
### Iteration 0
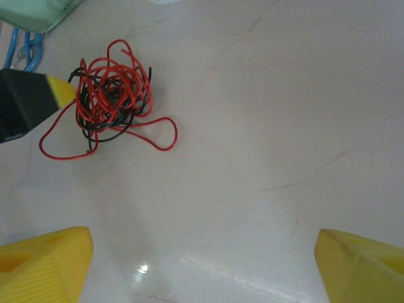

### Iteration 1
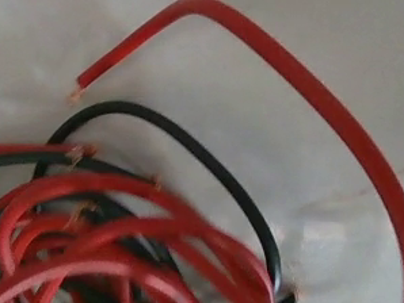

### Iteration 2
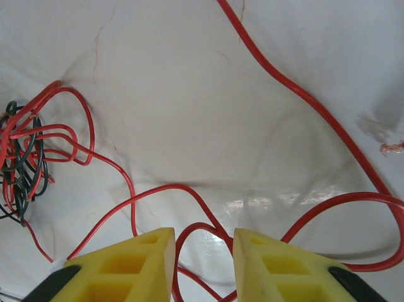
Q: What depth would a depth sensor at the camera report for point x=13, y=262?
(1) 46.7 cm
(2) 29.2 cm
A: 1
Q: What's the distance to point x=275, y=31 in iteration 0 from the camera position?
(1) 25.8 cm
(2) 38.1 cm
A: 1
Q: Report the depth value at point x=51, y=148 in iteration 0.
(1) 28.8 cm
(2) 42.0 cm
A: 2
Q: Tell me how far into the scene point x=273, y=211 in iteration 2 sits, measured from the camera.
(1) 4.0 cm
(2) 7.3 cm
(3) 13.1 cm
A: 3
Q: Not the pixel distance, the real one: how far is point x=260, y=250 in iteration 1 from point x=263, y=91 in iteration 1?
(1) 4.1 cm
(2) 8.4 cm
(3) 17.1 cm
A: 1
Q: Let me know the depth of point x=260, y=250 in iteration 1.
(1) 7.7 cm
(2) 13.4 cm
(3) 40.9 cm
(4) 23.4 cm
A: 2
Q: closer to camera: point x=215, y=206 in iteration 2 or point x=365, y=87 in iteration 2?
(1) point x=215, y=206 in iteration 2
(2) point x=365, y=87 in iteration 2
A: 2
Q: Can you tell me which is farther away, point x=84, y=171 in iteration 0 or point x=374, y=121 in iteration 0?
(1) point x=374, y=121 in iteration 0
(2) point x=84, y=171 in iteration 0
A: 2
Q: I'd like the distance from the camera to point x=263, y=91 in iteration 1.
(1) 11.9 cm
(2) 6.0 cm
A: 1
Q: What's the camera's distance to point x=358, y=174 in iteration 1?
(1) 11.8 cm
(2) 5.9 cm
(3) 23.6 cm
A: 1
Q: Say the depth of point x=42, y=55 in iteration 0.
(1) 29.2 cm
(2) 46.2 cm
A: 2
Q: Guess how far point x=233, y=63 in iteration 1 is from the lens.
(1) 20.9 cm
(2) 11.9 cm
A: 2
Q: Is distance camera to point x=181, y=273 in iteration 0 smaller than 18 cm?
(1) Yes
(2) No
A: 2
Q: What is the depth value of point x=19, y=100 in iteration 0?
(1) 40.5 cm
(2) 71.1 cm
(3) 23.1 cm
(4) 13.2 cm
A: 3
